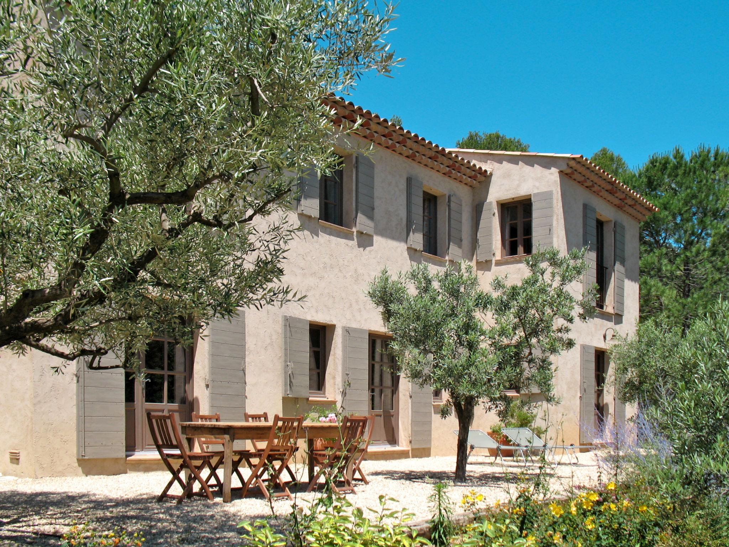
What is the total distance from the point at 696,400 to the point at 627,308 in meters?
11.8

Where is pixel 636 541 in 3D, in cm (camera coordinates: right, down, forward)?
(164, 161, 445)

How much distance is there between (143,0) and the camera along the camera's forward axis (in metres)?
3.95

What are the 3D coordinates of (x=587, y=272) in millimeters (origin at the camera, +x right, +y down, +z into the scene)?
(4305, -17, 14234)

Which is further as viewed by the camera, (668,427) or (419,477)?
(419,477)

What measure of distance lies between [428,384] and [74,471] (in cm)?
437

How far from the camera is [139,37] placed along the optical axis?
3.96 m

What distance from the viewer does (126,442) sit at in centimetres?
866

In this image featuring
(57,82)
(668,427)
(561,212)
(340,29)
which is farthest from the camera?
(561,212)

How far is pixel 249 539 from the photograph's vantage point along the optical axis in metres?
3.49

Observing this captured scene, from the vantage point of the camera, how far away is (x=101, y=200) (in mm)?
4324

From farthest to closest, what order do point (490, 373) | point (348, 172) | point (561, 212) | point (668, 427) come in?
point (561, 212), point (348, 172), point (490, 373), point (668, 427)

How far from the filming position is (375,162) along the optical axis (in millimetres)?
11688

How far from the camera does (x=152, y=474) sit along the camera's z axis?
8.45 metres

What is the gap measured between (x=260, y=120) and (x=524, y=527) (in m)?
2.89

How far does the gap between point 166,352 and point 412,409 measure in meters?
4.56

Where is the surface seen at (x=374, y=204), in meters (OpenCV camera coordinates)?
(0.16, -1.10, 11.81)

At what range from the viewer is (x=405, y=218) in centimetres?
1241

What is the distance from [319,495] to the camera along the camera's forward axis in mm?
6688

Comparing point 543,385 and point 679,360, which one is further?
point 543,385

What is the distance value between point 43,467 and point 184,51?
214 inches

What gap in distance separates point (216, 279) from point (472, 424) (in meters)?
9.92

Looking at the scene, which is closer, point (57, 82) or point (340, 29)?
point (57, 82)
